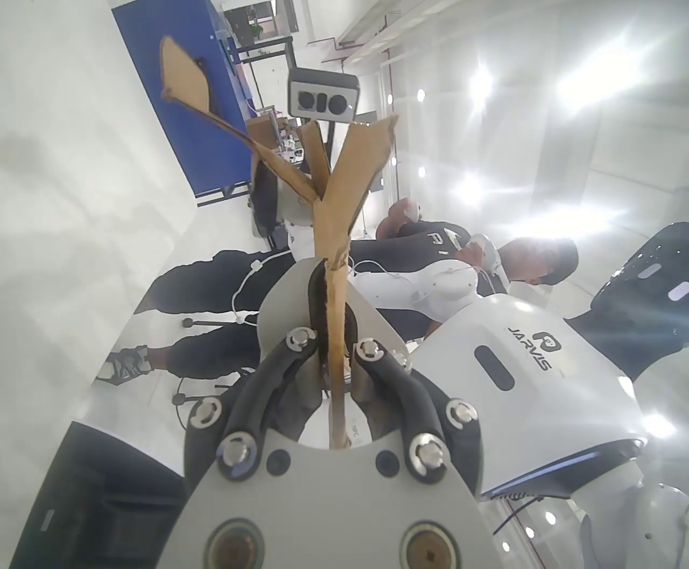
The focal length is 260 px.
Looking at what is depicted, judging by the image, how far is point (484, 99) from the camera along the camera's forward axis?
439.2 cm

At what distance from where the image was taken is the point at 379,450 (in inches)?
2.43

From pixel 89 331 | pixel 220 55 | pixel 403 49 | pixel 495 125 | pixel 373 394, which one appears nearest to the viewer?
pixel 373 394

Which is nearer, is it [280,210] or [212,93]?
[280,210]

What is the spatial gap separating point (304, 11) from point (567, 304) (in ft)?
24.525

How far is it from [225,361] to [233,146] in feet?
2.283

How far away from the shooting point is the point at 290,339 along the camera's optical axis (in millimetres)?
93

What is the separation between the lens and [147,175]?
1.336 ft

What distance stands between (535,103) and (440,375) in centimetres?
530.5

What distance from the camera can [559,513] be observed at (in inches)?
122.09

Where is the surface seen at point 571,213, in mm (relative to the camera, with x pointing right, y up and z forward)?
(3677, 1108, 3791)

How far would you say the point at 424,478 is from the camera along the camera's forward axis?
5.5 cm

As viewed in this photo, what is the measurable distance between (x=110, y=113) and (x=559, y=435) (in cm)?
73.0

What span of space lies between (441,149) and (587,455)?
6.547m

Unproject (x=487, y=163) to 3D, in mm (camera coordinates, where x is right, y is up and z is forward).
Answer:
(2896, 2293, 4756)

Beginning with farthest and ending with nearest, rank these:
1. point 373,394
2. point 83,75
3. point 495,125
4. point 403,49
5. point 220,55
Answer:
point 403,49, point 495,125, point 220,55, point 83,75, point 373,394

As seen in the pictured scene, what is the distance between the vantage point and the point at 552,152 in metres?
3.762

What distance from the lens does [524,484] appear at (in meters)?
0.314

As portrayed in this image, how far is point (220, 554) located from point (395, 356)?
69 mm

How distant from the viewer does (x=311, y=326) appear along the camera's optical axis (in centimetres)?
11.1

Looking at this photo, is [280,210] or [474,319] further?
[474,319]

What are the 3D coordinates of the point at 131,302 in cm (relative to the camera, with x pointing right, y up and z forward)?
(-24.6, -2.2, 30.2)

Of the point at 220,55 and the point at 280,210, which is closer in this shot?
the point at 280,210
